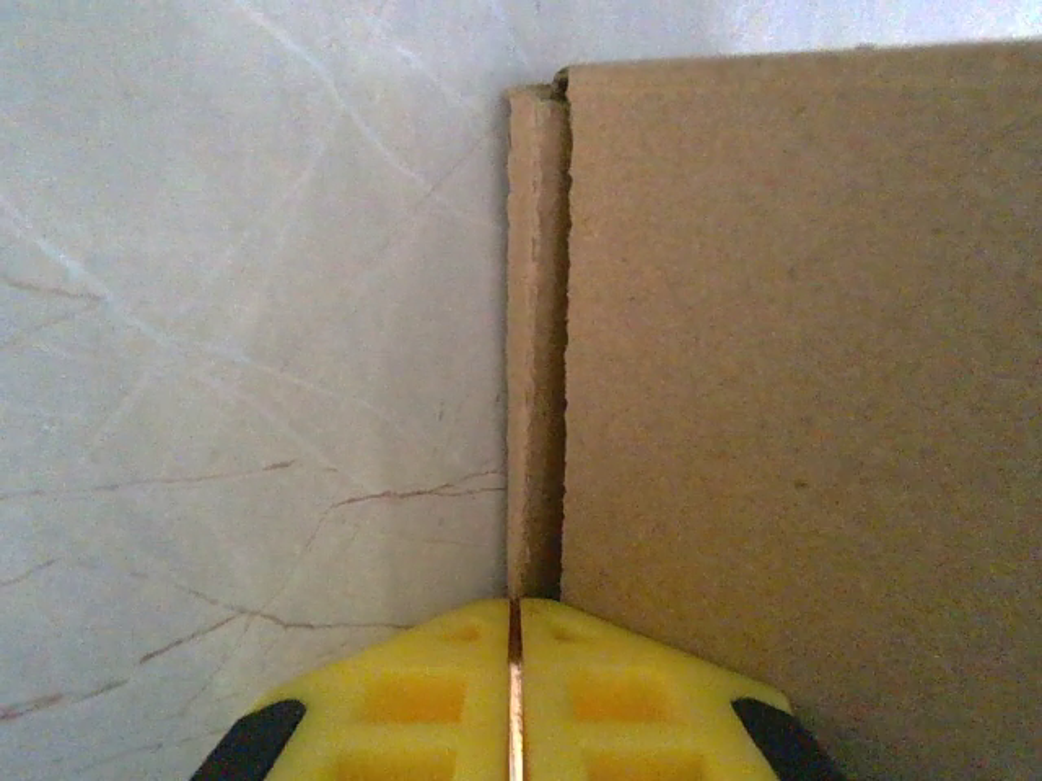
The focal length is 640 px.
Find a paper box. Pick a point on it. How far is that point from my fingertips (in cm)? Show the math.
Where the fingertips would meet: at (517, 634), depth ≈ 9.3 cm
Paper box: at (782, 407), depth ≈ 6.0 cm
Forward = object depth - fingertip depth = 6.0 - 9.3 = -3.3 cm
Right of the fingertips ≈ 2.5 cm
Down from the fingertips ≈ -3.4 cm
Straight-line distance = √(forward² + right² + down²) = √((-3.3)² + 2.5² + (-3.4)²) = 5.4 cm
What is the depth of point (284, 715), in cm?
6.1
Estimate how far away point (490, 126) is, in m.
0.067
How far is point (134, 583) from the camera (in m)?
0.060
